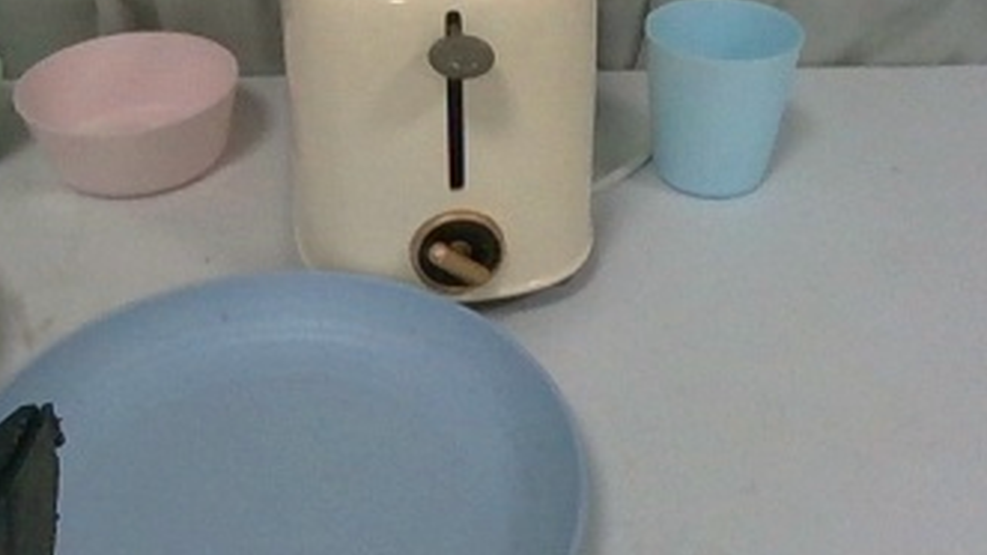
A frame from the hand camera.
**The blue plate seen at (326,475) is on the left or the right of the end effector?
A) right
B) left**
B

**Give the along-axis distance from the fingertip plane to the blue plate.
A) 0.242 m
B) 0.478 m**
A

